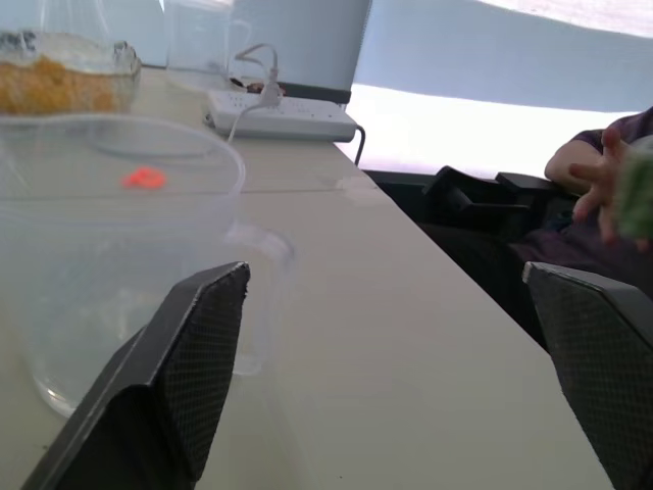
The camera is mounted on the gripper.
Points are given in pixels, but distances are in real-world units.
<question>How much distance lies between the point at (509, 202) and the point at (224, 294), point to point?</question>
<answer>898 mm</answer>
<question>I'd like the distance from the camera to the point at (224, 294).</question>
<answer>84 mm</answer>
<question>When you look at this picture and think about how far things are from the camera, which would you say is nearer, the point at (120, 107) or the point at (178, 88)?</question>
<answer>The point at (120, 107)</answer>
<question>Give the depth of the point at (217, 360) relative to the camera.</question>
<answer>78 mm</answer>
